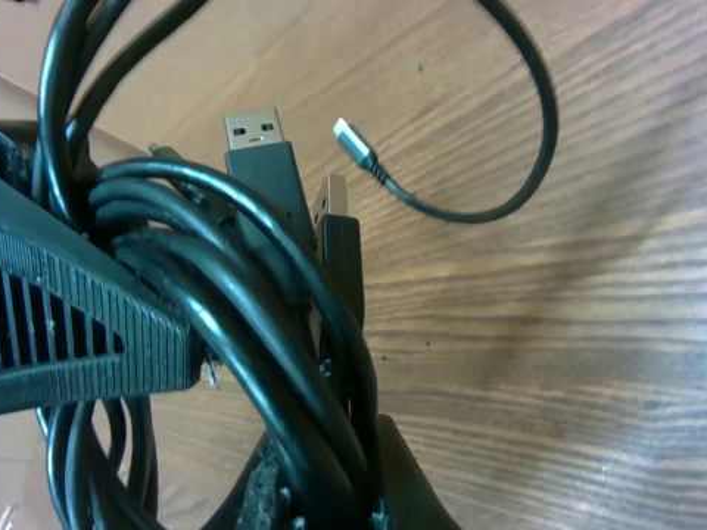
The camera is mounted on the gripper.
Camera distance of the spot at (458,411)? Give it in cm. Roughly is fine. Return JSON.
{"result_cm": 23}
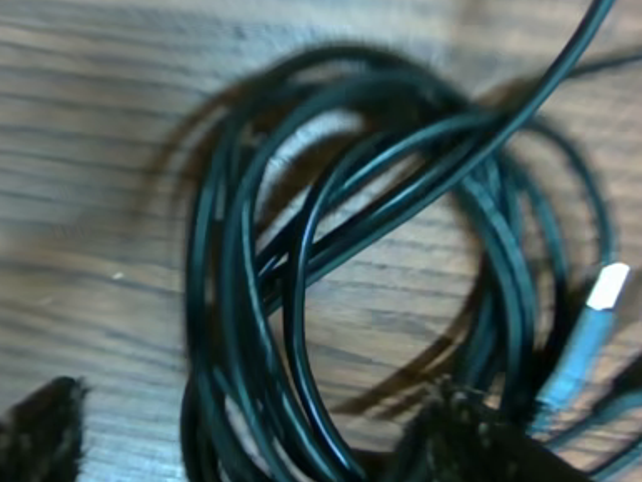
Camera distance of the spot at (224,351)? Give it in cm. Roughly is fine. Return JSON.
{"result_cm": 14}
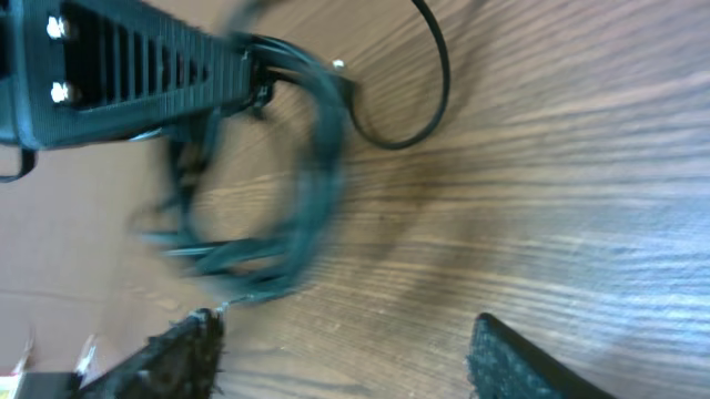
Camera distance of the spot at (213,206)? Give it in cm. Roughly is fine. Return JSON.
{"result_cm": 50}
